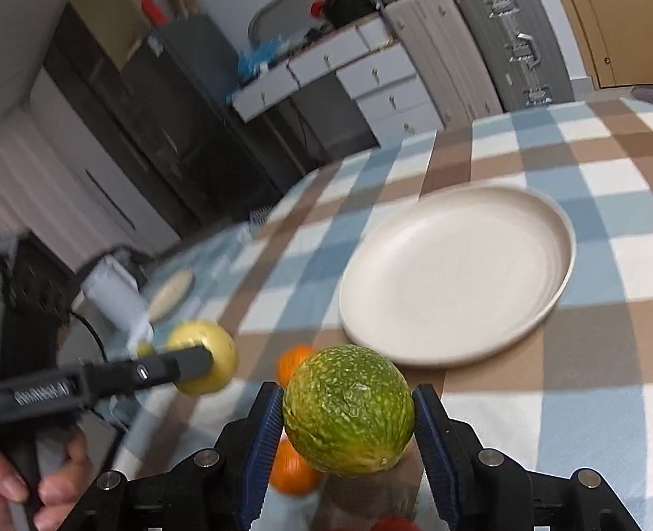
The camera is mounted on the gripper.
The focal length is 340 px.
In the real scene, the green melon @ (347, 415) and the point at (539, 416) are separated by 6 inches, point to point.
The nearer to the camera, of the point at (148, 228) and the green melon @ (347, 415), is the green melon @ (347, 415).
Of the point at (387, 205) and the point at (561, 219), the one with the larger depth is the point at (387, 205).
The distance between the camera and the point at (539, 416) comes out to 6 inches.
